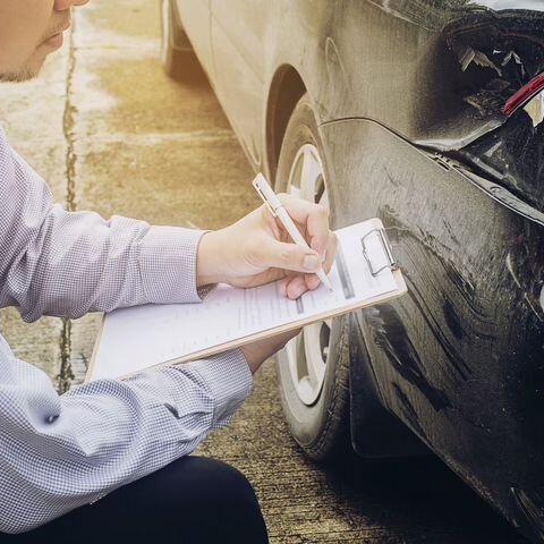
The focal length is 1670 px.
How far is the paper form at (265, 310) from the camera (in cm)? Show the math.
Edge pixels: (91, 355), (392, 256)
Real size ~ 32.2 cm
Size in the image = sqrt((392 - 91)**2 + (355 - 256)**2) = 317 px
Distance from the camera = focal length * real size / size in the image = 1670 * 32.2 / 317 = 169.6 cm
